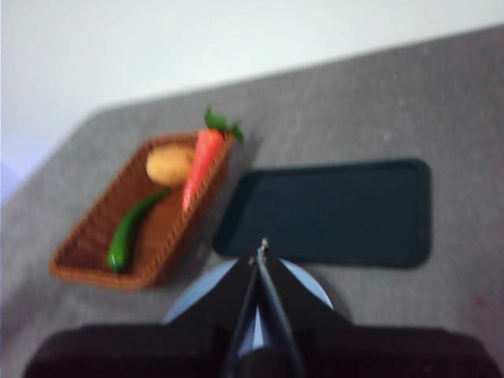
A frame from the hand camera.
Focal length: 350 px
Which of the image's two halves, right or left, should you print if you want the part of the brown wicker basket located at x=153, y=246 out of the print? right
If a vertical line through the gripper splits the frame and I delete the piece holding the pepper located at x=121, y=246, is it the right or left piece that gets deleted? left
